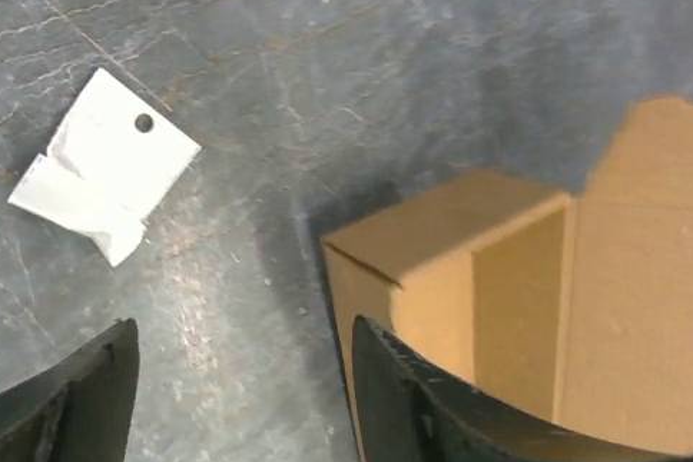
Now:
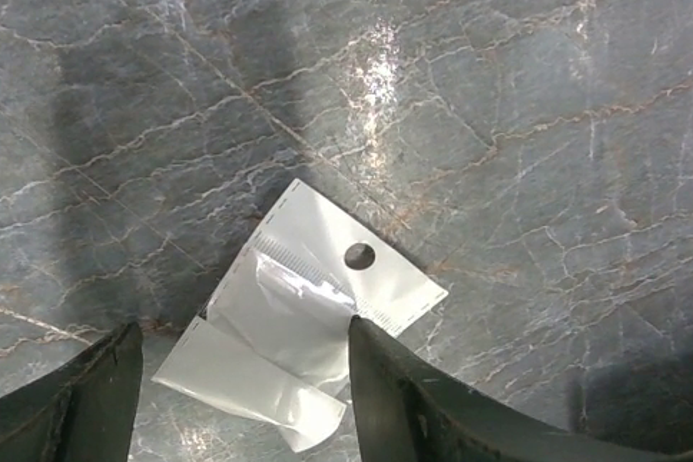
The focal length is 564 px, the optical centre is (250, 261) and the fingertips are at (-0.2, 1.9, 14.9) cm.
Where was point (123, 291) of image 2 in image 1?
out of view
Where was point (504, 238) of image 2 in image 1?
[228, 121]
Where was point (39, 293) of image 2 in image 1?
out of view
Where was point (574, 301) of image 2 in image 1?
[279, 167]
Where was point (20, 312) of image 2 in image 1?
out of view
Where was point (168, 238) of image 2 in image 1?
[16, 106]
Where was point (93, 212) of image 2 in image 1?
out of view
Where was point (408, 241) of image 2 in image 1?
[171, 118]
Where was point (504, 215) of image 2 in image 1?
[225, 105]
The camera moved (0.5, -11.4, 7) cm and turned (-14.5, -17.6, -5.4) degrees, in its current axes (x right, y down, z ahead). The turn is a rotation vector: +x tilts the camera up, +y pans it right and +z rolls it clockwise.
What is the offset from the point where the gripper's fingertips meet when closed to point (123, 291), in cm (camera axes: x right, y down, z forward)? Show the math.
In image 1: out of view, so can't triangulate
Depth by eye ≈ 14.6 cm
Right of the camera = (x − centre x) × depth / focal length = (123 − 250) × 14.6 / 564 = -3.3 cm
Down from the camera = (y − centre y) × depth / focal length = (291 − 261) × 14.6 / 564 = 0.8 cm
From the fingertips = (right, down, depth) − fingertips = (-3.3, 0.8, 14.6) − (-0.2, 1.9, 14.9) = (-3.1, -1.1, -0.3) cm
Is that point where the fingertips would close? maybe
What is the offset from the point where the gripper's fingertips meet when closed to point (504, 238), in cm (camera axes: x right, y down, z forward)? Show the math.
In image 1: (228, 121)
Lens distortion: small
With the camera's turn undone = (228, 121) rotated by (14.5, 17.6, 5.4) degrees = (436, -48)
Shift in y = -48 − 238 = -286 px
Pixels from centre = -48 − 261 = -309 px
Depth = (focal length × move down − pixels from centre × move ahead) / shift = (564 × (-11.4) − (-309) × 7) / (-286) = (-6429.6 − (-2163)) / (-286) = -4266.6 / (-286) = 14.9 cm
Right of the camera = (x − centre x) × depth / focal length = (504 − 250) × 14.9 / 564 = 6.7 cm
Down from the camera = (y − centre y) × depth / focal length = (238 − 261) × 14.9 / 564 = -0.6 cm
From the fingertips = (right, down, depth) − fingertips = (6.7, -0.6, 14.9) − (-0.2, 1.9, 14.9) = (6.9, -2.5, 0.0) cm
Is that point where the fingertips would close? no
